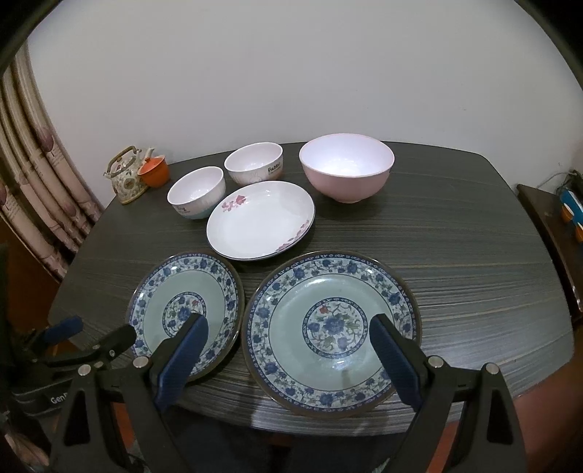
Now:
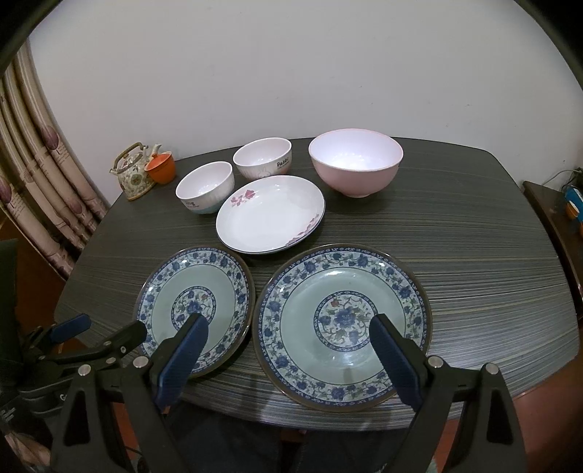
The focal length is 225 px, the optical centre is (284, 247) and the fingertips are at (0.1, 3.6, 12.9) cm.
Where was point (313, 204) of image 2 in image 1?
[303, 210]
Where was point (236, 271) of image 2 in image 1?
[226, 277]
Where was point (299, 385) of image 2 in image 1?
[288, 391]
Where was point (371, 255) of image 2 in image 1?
[360, 261]
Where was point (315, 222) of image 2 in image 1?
[305, 228]
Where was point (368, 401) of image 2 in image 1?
[357, 407]
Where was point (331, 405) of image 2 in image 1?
[320, 411]
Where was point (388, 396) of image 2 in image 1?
[377, 402]
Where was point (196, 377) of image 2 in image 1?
[188, 381]
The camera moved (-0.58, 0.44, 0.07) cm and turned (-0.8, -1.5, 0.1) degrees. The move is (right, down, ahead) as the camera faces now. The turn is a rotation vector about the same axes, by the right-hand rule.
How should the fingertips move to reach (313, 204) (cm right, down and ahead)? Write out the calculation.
Match in image 1: (303, 210)
Lens distortion: small
Corrected for the turn = (303, 210) rotated by (0.8, 1.5, -0.1) degrees = (309, 207)
Shift in x = 309 - 313 = -4 px, too small to triangulate
Depth by eye ≈ 33.5 cm
Right of the camera = (x - centre x) * depth / focal length = (313 - 284) * 33.5 / 225 = 4.3 cm
Down from the camera = (y - centre y) * depth / focal length = (204 - 247) * 33.5 / 225 = -6.4 cm
From the fingertips = (right, down, depth) - fingertips = (4.3, -6.4, 33.5) - (0.1, 3.6, 12.9) = (4.2, -10.0, 20.6) cm
Between the fingers? no
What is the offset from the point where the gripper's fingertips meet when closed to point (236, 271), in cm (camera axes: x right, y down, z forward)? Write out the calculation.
Match in image 1: (226, 277)
Lens distortion: small
Corrected for the turn = (226, 277) rotated by (0.8, 1.5, -0.1) degrees = (232, 274)
Shift in x = 232 - 236 = -4 px, too small to triangulate
Depth by eye ≈ 28.8 cm
Right of the camera ≈ -6.3 cm
Down from the camera ≈ 3.2 cm
From the fingertips = (right, down, depth) - fingertips = (-6.3, 3.2, 28.8) - (0.1, 3.6, 12.9) = (-6.4, -0.4, 15.9) cm
Between the fingers? no
